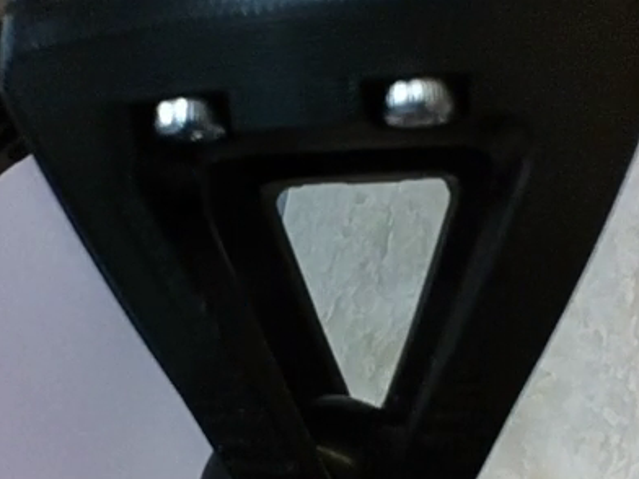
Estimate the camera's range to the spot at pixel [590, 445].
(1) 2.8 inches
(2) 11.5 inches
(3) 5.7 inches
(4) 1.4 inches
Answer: 2
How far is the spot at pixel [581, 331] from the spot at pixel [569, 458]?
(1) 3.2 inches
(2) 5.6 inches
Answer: 1
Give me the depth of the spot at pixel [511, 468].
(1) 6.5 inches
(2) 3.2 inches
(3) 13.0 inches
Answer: 3
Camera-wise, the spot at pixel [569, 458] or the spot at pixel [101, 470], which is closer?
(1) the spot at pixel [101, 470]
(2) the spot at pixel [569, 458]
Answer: 2
